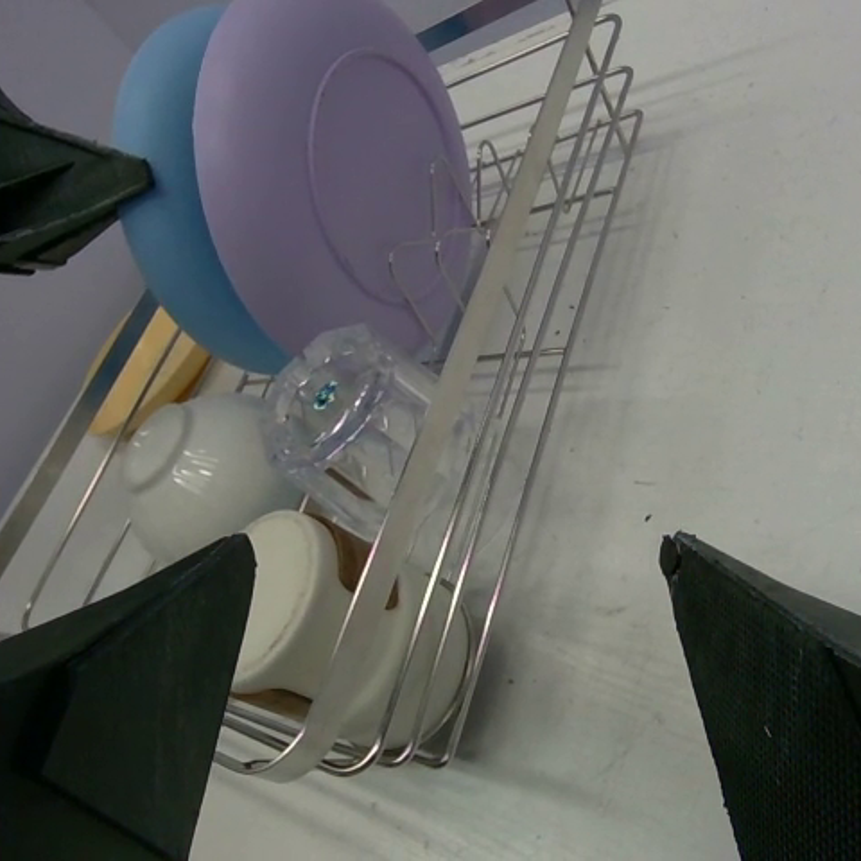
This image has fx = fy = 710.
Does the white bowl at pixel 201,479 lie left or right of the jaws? Left, as far as I can tell.
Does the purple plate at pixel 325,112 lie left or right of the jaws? Left, as far as I can tell.
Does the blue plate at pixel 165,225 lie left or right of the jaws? Left, as far as I can tell.
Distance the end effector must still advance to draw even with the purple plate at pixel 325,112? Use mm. Approximately 229 millimeters.
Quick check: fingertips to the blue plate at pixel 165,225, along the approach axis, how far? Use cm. About 19.9 centimeters, forward only.
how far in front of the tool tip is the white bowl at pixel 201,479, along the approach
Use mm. Roughly 141 millimeters.
